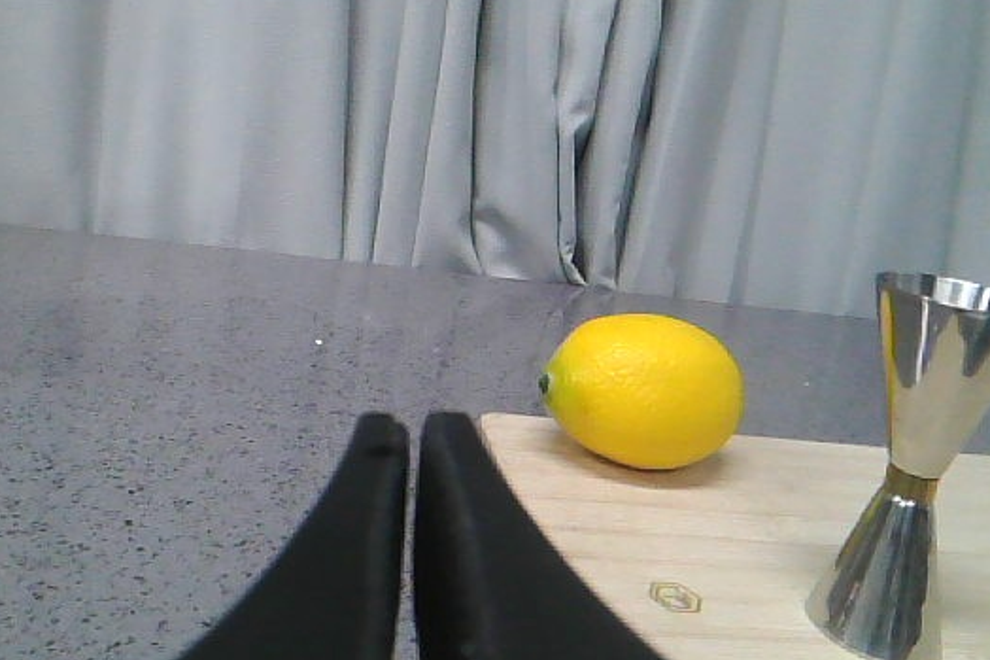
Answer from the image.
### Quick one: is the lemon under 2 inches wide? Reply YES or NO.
NO.

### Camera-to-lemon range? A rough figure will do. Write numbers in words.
Fifteen inches.

